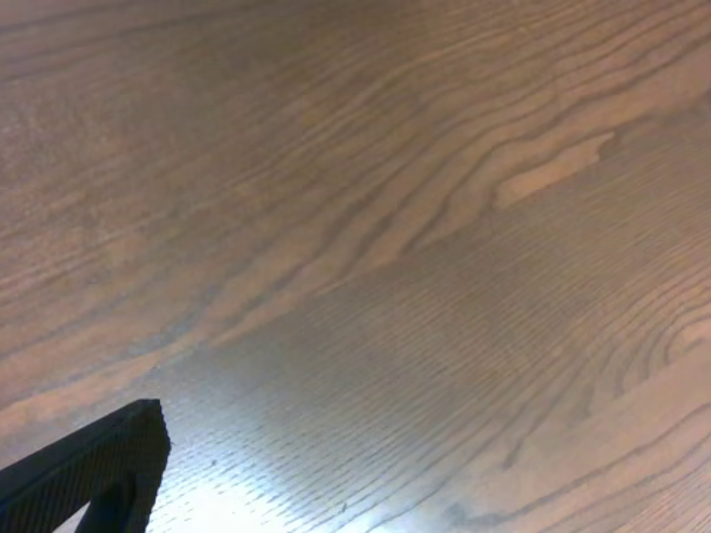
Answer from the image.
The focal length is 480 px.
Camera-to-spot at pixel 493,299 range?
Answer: roughly 0.351 m
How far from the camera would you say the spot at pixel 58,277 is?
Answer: roughly 0.297 m
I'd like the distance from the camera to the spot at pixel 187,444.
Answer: roughly 0.311 m
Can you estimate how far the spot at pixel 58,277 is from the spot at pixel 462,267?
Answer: roughly 0.259 m
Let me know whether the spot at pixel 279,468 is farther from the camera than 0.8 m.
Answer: no
